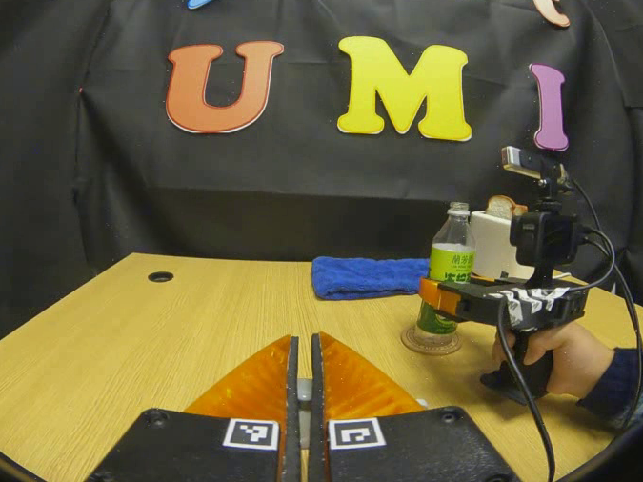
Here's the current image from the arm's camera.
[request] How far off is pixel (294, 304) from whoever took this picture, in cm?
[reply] 50.0 centimetres
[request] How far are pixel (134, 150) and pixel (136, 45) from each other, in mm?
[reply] 366 millimetres
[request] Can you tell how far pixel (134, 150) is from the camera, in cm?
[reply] 62.5 centimetres
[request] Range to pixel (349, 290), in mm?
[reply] 526 millimetres
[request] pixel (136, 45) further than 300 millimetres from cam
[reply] yes
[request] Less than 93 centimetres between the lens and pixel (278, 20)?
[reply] yes
